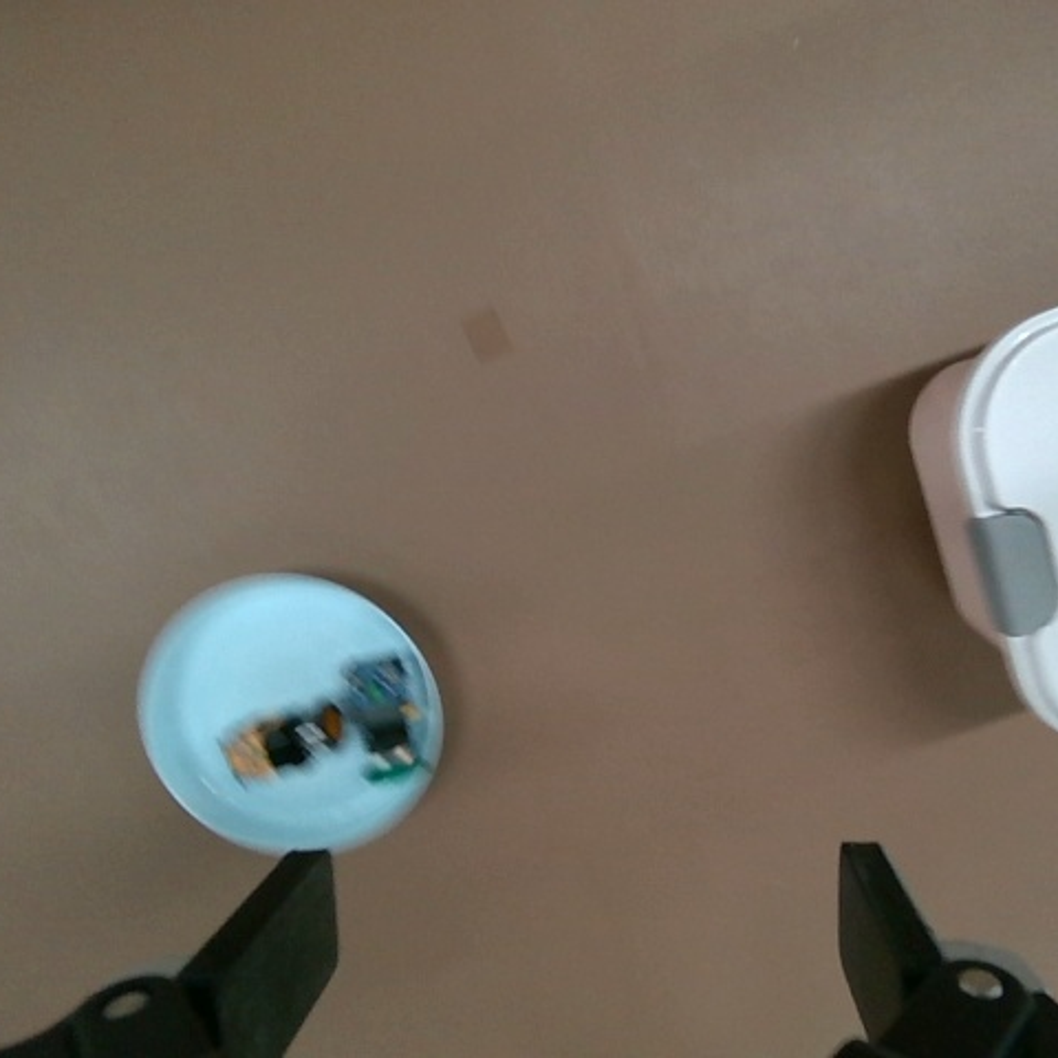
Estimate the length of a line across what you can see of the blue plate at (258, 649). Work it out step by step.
Actual size ≈ 18.9 cm
Edge pixels: (139, 714), (441, 714)
Apparent size = 441 - 139 = 302 px
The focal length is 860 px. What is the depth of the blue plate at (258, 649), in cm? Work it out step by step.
Distance = focal length · actual size / apparent size = 860 · 18.9 / 302 = 53.8 cm
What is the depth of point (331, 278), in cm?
52.1
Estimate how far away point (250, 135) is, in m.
0.505
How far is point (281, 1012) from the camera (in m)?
0.128
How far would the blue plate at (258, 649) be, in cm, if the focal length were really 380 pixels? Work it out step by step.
Distance = focal length · actual size / apparent size = 380 · 18.9 / 302 = 23.8 cm
